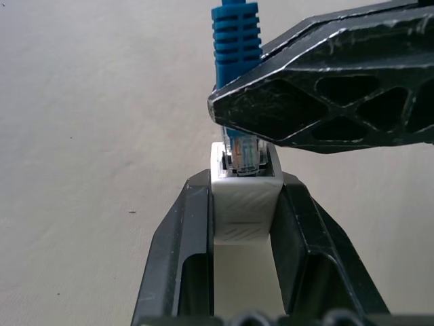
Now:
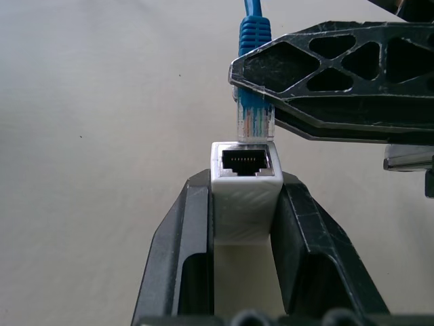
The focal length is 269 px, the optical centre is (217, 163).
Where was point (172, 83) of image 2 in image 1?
out of view
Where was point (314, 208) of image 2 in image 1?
on the gripper
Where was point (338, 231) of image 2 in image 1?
on the gripper
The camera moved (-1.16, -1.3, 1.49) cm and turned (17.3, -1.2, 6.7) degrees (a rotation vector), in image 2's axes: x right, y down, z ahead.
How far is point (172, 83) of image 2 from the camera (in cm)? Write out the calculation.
Same point in image 1: out of view, so can't triangulate
Estimated depth ≈ 16.5 cm
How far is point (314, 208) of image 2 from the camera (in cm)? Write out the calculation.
Same point in image 1: it moves with the camera, so can't triangulate
Estimated depth ≈ 6.8 cm
